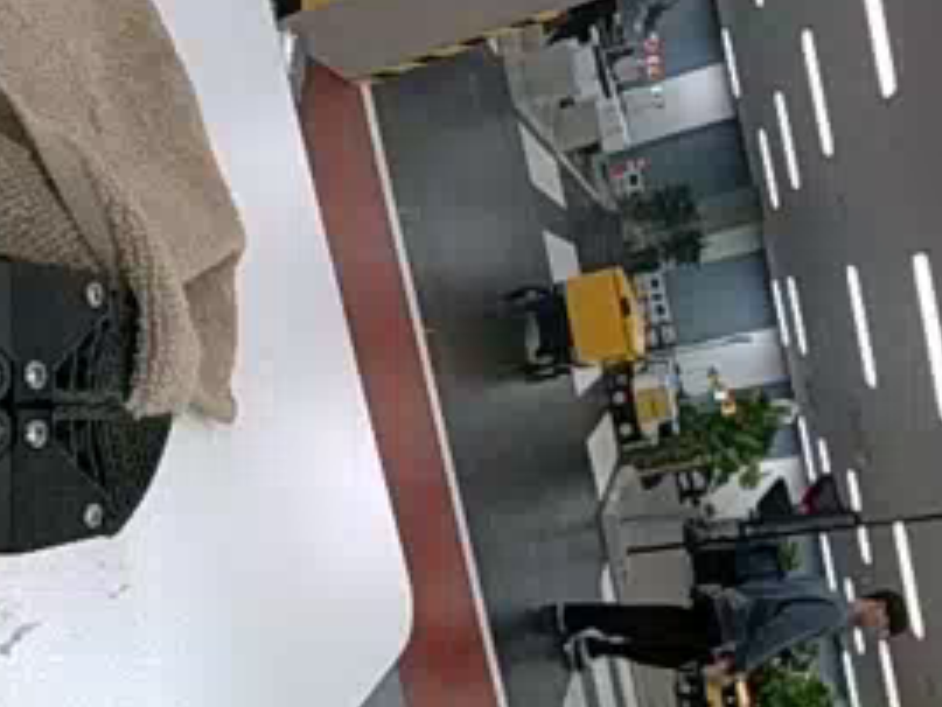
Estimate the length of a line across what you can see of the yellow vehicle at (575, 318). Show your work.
Physical size ≈ 52.4 cm
Opposite edges: (567, 282), (587, 364)
Size in the image = sqrt((587 - 567)^2 + (364 - 282)^2) = 84 px
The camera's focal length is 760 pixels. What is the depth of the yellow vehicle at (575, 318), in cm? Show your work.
Depth = focal length * physical size / size in the image = 760 * 52.4 / 84 = 474.1 cm
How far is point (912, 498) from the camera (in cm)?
725.0
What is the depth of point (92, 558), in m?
0.294
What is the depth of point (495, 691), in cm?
320.2
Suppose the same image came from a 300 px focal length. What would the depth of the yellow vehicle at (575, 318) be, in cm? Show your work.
Depth = focal length * physical size / size in the image = 300 * 52.4 / 84 = 187.1 cm
